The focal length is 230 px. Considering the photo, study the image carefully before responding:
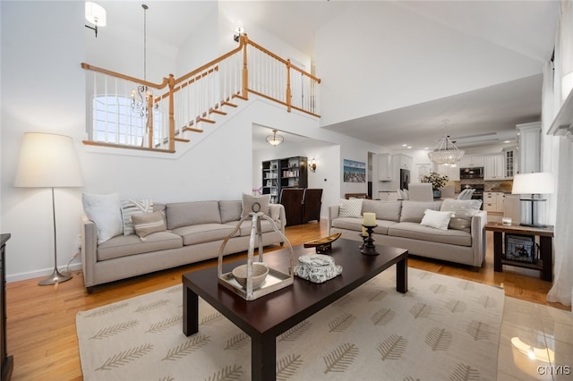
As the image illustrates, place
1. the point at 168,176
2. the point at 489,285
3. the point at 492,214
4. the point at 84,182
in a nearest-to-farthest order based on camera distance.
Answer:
the point at 489,285 < the point at 84,182 < the point at 168,176 < the point at 492,214

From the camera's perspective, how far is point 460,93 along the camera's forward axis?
3.81 m

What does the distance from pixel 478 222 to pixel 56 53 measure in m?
5.34

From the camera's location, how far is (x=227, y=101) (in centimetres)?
437

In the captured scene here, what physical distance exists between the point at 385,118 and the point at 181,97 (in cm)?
450

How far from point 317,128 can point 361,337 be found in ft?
17.0

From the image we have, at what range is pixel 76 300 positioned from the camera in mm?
2051

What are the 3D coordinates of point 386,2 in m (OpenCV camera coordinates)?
(1.97, -3.72, 4.56)

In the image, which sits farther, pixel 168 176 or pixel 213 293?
pixel 168 176

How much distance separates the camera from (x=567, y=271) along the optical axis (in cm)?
192

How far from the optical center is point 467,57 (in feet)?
12.2

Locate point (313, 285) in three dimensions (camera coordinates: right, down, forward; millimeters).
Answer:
(165, 575, 1396)

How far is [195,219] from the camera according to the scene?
3336 millimetres

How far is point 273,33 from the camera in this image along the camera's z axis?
6.19 m

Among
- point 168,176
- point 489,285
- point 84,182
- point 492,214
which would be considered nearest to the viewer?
point 489,285

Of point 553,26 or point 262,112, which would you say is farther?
point 262,112

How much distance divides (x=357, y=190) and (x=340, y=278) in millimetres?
6277

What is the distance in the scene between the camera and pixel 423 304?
6.36ft

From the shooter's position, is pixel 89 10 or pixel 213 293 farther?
pixel 89 10

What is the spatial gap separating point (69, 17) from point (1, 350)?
3533 mm

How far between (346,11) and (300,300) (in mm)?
6457

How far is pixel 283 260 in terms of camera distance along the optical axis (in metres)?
1.84

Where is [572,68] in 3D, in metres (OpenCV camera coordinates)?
(2.32, -0.99, 1.88)
